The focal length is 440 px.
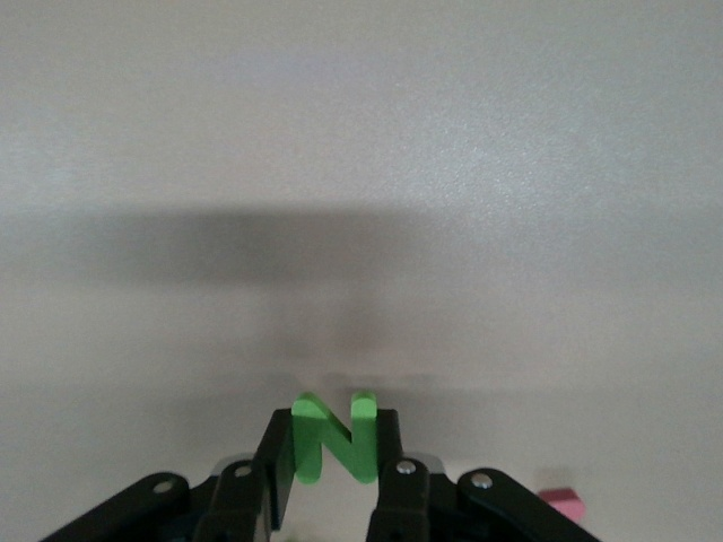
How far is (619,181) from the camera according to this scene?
0.16m

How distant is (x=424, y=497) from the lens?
0.10m

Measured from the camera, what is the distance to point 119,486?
18.3 centimetres

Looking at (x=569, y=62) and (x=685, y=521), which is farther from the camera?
(x=685, y=521)

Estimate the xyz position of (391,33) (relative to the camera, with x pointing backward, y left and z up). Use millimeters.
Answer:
(-156, -10, 86)

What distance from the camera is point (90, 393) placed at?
178 mm

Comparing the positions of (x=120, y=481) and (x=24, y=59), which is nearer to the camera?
(x=24, y=59)

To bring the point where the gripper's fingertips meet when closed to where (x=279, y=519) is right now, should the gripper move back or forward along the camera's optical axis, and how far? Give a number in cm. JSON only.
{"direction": "back", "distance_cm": 3.7}

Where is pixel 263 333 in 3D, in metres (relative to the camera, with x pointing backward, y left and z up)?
(-0.173, 0.040, -0.024)

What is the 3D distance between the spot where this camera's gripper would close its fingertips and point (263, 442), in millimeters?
36

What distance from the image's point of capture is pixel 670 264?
0.543 ft

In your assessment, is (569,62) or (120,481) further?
(120,481)

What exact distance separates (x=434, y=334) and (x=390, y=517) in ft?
0.29

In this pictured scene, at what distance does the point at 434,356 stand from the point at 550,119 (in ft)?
0.33

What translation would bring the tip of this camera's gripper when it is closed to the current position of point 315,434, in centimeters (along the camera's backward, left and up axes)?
(1.1, 0.6, 0.3)

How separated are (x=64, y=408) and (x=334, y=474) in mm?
115

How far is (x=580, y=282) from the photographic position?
167mm

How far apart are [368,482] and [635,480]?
0.11m

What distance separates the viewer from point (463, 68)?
157mm

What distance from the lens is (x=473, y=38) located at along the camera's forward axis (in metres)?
0.16

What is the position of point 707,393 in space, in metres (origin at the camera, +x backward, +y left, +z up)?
(-0.172, -0.137, -0.048)

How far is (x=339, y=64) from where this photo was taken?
0.16 m

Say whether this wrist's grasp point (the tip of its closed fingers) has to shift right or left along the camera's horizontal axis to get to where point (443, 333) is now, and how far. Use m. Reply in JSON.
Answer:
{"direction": "right", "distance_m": 0.042}

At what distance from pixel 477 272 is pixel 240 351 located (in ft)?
0.32

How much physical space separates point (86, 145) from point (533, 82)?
0.550 ft
